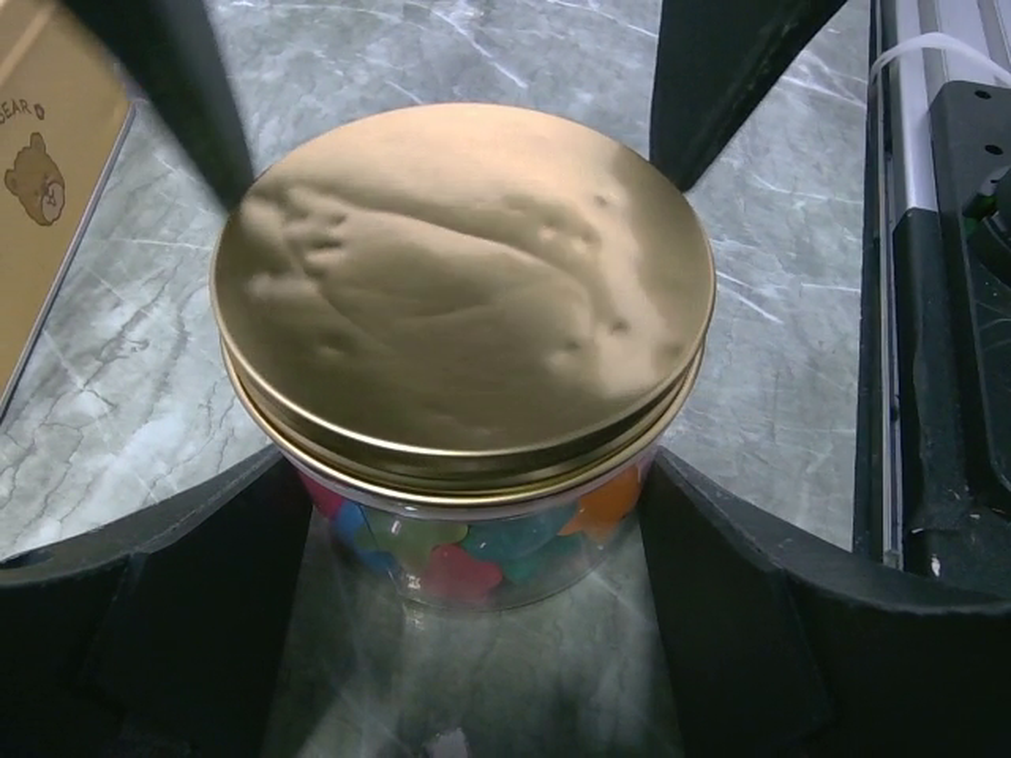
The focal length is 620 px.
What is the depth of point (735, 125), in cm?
11.6
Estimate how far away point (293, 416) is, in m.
0.083
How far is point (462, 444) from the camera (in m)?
0.079
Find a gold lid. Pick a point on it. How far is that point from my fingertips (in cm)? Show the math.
Where the fingertips would meet: at (478, 456), depth ≈ 14.9 cm
Gold lid: at (458, 291), depth ≈ 9.4 cm
Ahead = object depth - fingertip depth = 9.4 - 14.9 = -5.5 cm
Right of the fingertips ≈ -0.1 cm
Down from the fingertips ≈ -3.2 cm
Distance = √(ahead² + right² + down²) = √((-5.5)² + (-0.1)² + (-3.2)²) = 6.4 cm
